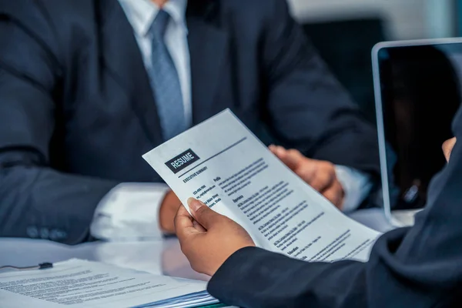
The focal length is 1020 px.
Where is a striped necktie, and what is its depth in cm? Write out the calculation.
Location: (166, 81)
Edge pixels: (159, 11), (174, 136)
Size in pixels = √((174 - 159)² + (136 - 11)²) = 126 px
Real size ≈ 24.0 cm
Distance = focal length · real size / size in pixels = 1020 · 24.0 / 126 = 194.3 cm
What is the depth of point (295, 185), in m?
1.470
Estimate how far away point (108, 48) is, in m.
1.910
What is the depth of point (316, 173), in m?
1.643
